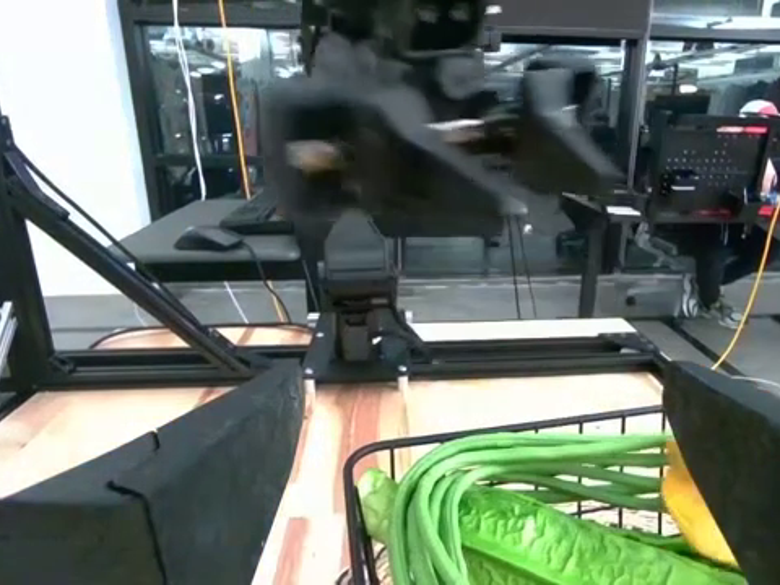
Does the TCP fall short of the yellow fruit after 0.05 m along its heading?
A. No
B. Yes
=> B.
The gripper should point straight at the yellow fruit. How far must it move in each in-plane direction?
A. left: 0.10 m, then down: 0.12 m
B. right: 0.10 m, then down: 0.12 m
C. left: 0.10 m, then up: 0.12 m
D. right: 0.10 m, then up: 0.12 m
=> B.
